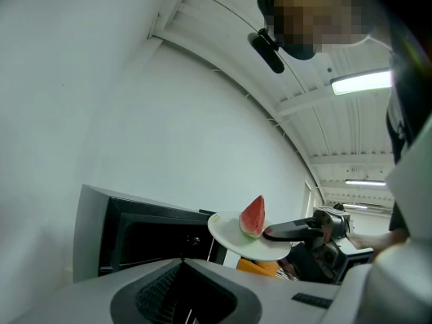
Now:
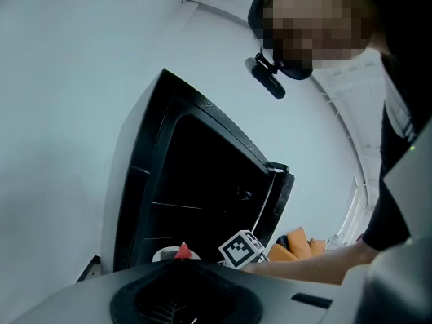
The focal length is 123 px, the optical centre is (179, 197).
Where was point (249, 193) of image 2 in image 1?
[197, 238]
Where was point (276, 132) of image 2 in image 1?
[227, 163]
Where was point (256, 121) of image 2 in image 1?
[208, 155]
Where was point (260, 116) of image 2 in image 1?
[211, 150]
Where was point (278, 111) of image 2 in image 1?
[228, 143]
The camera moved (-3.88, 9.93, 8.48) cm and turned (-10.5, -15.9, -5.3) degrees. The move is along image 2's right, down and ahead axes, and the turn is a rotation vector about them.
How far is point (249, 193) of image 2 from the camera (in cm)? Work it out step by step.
Same point in image 1: (197, 238)
Lens distortion: too large to triangulate
Depth ≈ 34.2 cm
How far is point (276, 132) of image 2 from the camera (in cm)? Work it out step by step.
Same point in image 1: (227, 163)
Lens distortion: too large to triangulate
Depth ≈ 93.0 cm
